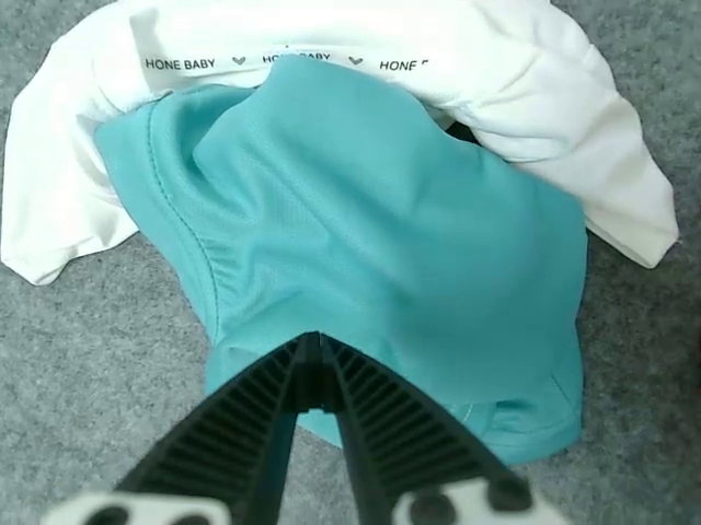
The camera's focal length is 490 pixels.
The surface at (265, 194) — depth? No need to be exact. Approx. 17 centimeters.
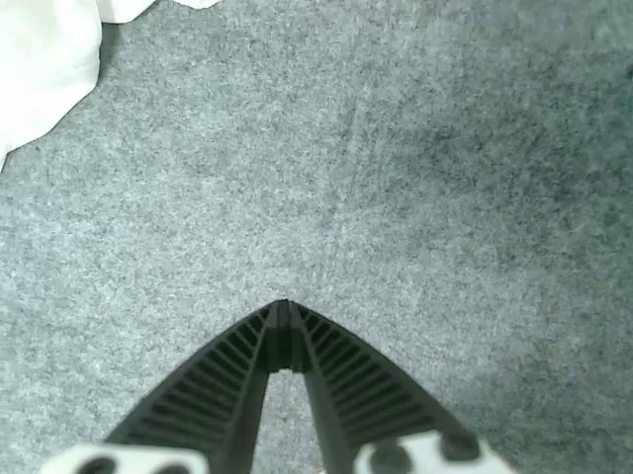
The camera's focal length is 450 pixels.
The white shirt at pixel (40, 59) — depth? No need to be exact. Approx. 18 centimeters.
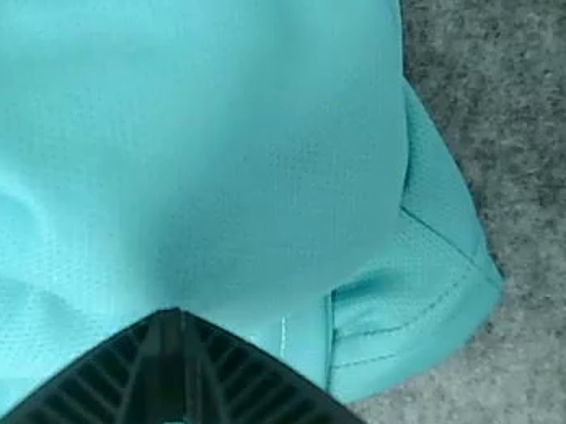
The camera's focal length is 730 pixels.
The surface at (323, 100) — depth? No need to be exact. Approx. 14 centimeters.
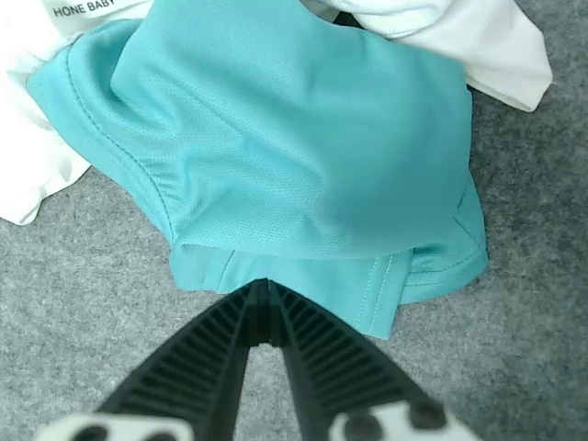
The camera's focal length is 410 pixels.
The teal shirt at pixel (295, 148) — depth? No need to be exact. Approx. 16 centimeters.
